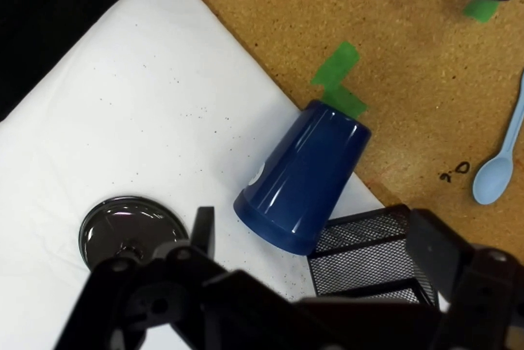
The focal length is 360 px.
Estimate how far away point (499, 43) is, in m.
0.32
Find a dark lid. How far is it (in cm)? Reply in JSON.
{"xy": [133, 229], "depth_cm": 37.2}
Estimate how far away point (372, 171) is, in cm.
36.1
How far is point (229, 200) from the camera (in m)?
0.37
